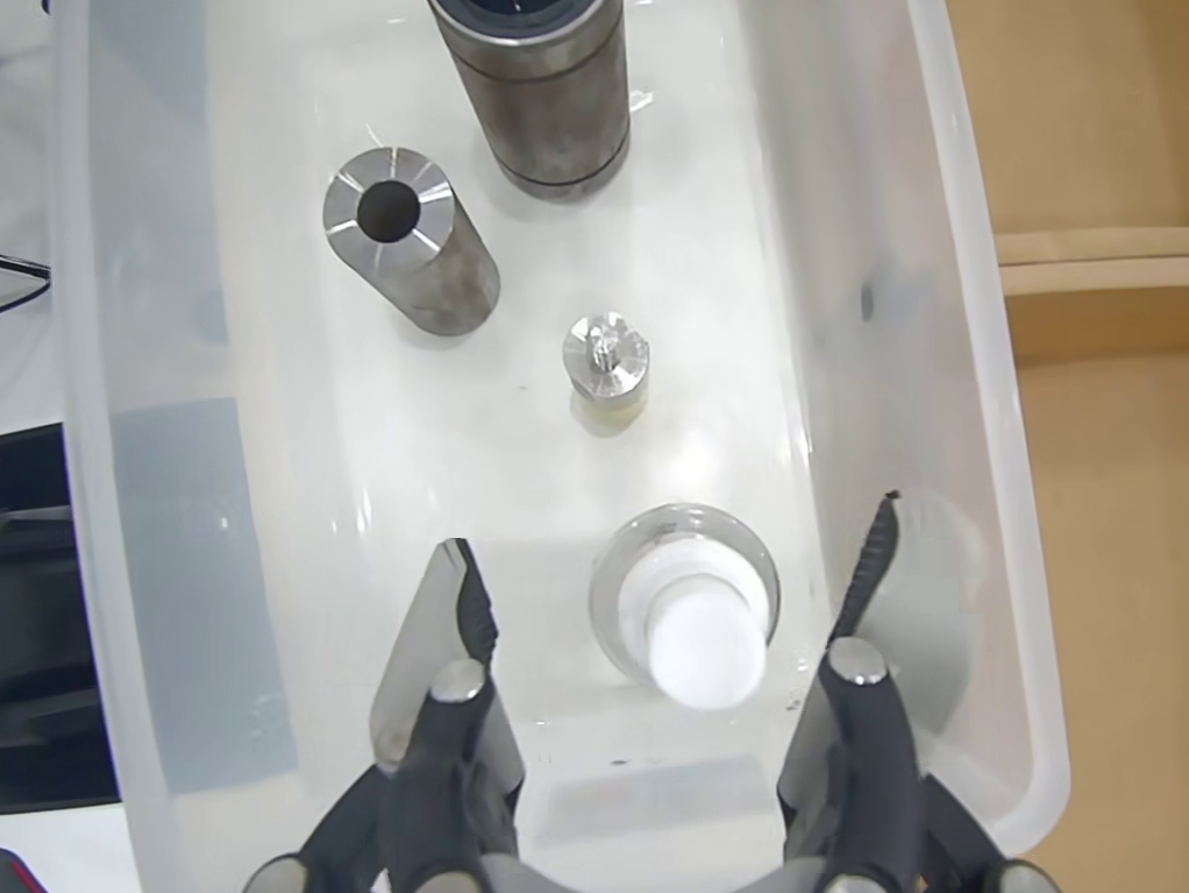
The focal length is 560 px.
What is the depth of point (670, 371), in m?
0.207
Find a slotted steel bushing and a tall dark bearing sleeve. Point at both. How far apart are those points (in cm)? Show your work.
Slotted steel bushing: pixel (413, 239), depth: about 15.4 cm
Tall dark bearing sleeve: pixel (531, 72), depth: about 14.3 cm
Gap across the image: about 5.3 cm
Depth gap = 15.4 - 14.3 = 1.1 cm
Straight-line distance = sqrt(gap across the image^2 + depth gap^2) = sqrt(5.3^2 + 1.1^2) = 5.4 cm
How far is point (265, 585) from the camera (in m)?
0.201
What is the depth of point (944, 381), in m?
0.124
